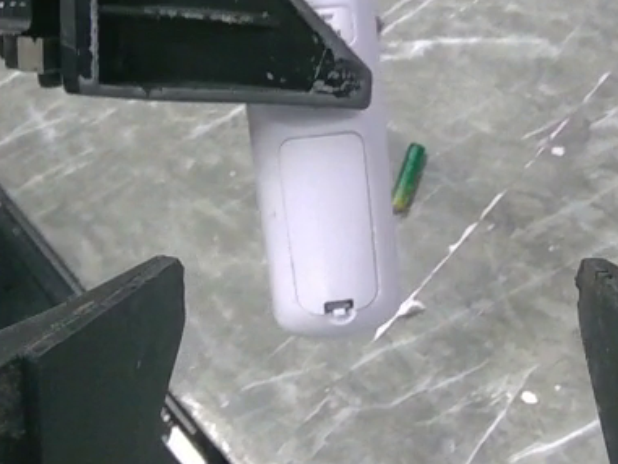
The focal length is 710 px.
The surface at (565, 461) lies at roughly 341 millimeters from the camera.
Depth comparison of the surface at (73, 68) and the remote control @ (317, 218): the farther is the remote control @ (317, 218).
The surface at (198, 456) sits 411 millimeters from the camera.
